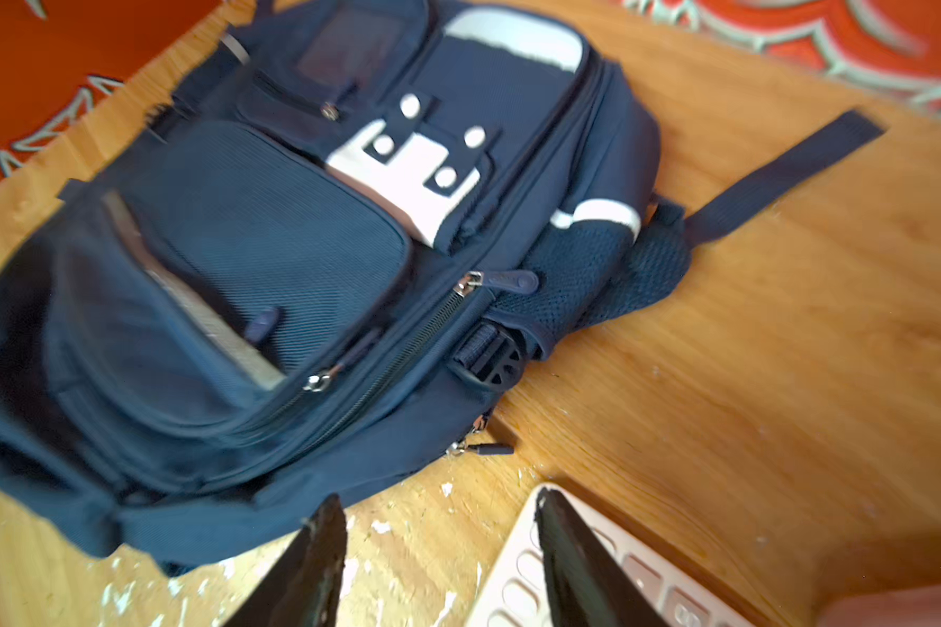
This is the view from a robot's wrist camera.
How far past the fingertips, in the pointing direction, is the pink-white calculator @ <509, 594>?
Approx. 35 mm
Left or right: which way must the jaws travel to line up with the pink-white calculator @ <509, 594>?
Right
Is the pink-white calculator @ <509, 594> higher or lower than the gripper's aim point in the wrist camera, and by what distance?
110 mm down
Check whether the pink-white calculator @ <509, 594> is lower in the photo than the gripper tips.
Yes
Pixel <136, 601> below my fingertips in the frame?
Yes
